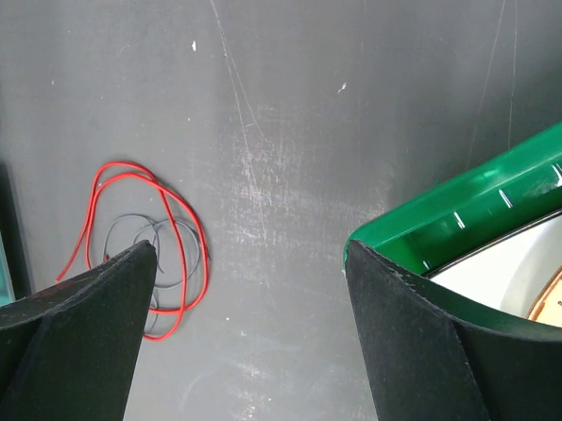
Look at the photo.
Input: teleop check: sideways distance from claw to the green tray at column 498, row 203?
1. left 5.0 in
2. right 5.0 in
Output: 2
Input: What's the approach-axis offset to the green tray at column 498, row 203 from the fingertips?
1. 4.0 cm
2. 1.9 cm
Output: 1
